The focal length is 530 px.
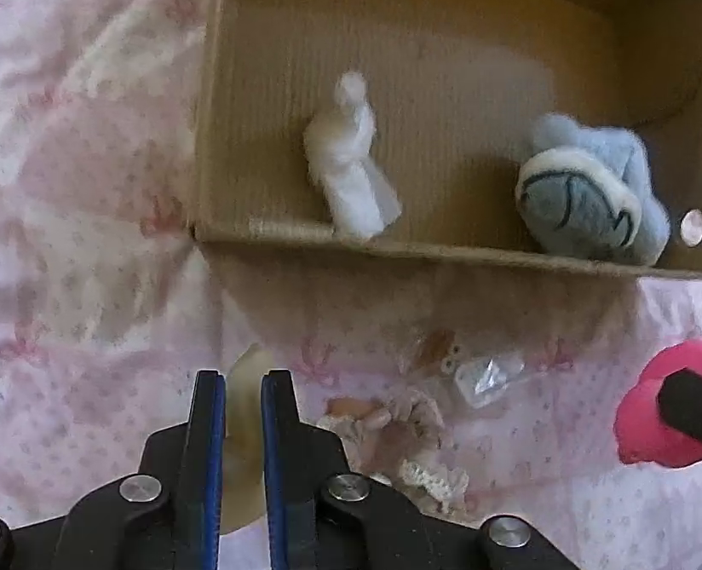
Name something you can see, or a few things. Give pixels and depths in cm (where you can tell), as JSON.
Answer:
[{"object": "blue plush", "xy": [584, 192], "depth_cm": 22.0}, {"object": "clear plastic scrap", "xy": [486, 376]}, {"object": "box", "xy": [469, 252], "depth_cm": 16.3}, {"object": "white cloth toy", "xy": [350, 158], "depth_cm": 23.0}, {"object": "small lace doll", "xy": [405, 435]}]

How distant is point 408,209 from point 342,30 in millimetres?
98

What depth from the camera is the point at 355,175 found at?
0.766ft

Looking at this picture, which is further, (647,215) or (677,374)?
(647,215)

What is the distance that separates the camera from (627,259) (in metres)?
0.24

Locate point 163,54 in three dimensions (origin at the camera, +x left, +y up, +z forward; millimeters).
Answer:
(93, 120, 240)

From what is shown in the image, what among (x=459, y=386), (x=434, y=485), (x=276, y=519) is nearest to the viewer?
(x=276, y=519)

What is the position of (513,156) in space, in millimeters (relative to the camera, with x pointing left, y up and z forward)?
(-92, 69, 276)

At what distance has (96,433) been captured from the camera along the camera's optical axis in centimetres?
17.8

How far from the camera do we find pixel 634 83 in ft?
0.99

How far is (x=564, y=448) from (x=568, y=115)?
18.9 centimetres

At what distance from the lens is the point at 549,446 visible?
0.24 metres

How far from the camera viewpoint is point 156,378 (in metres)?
0.19

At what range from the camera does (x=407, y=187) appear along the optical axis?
0.25 metres

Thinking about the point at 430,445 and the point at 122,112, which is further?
the point at 122,112

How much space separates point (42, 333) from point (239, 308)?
0.08 m

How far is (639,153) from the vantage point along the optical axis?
9.09 inches

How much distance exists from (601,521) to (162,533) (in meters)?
0.24
